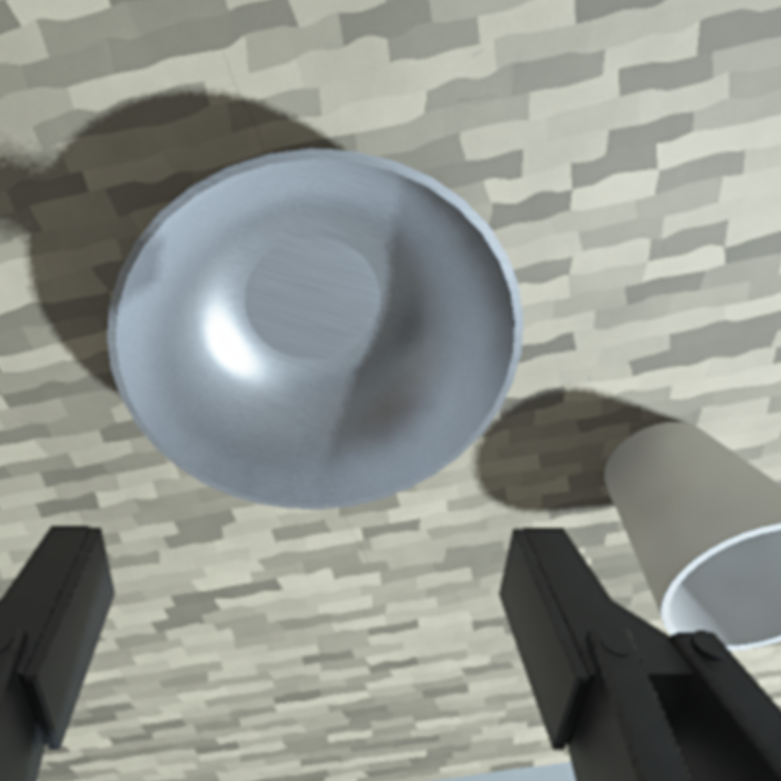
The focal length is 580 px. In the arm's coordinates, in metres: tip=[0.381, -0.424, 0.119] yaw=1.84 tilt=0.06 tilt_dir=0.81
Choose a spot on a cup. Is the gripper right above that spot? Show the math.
Cup: at (714, 508)
Where the gripper would land: (298, 279)
Gap right in the picture ≈ 0.179 m
Gap up in the picture ≈ -0.081 m
Picture right, in the arm's axes = (cos(yaw), sin(yaw)) = (cos(1.84), sin(1.84)) = (-0.266, 0.964)
Picture up, in the arm's axes = (-sin(yaw), cos(yaw)) = (-0.964, -0.266)
Move = gap right · picture right + gap up · picture up = 0.179 · (-0.266, 0.964) + (-0.081) · (-0.964, -0.266) = (0.030, 0.194) m
Target = tip + move = (0.381, -0.424) + (0.030, 0.194) = (0.411, -0.230) m
Distance to move = √(0.030² + 0.194²) = 0.196 m
Lined up (within 0.02 m)? 0.196 ≥ 0.02, so no
